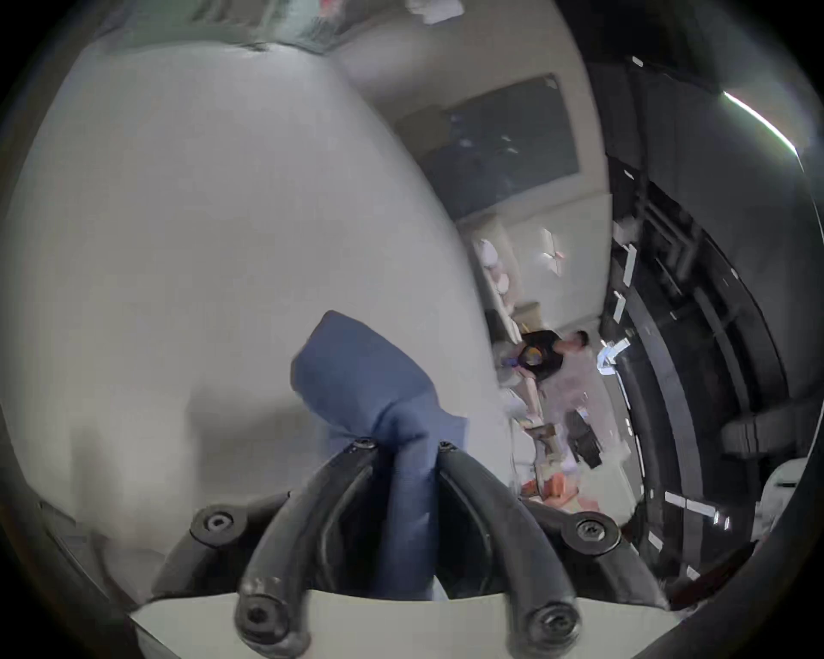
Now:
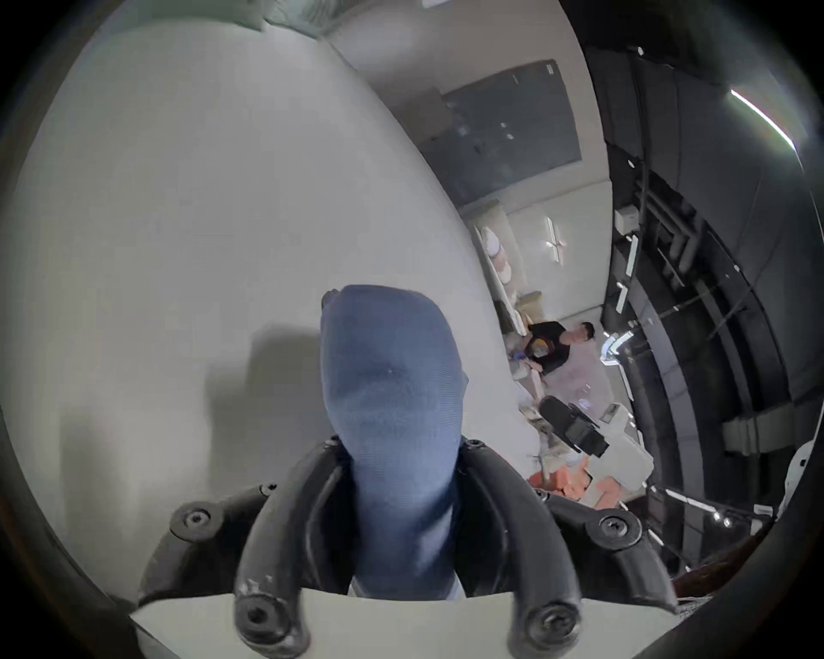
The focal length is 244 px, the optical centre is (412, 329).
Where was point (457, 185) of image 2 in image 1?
[456, 196]
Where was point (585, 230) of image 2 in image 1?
[584, 242]
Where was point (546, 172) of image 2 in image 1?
[544, 183]
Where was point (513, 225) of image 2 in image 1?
[511, 237]
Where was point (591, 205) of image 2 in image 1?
[590, 216]
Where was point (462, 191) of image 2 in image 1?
[462, 204]
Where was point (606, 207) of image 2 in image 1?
[605, 218]
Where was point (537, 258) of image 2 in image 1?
[535, 269]
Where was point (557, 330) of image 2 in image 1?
[551, 338]
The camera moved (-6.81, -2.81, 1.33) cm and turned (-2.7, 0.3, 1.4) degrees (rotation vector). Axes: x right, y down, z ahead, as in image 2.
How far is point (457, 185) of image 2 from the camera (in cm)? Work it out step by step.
Same point in image 1: (456, 196)
Lens distortion: too large to triangulate
Depth by eye: about 271.5 cm
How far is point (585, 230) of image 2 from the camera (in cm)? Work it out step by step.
Same point in image 1: (584, 242)
Lens distortion: too large to triangulate
Depth by eye: about 318.8 cm
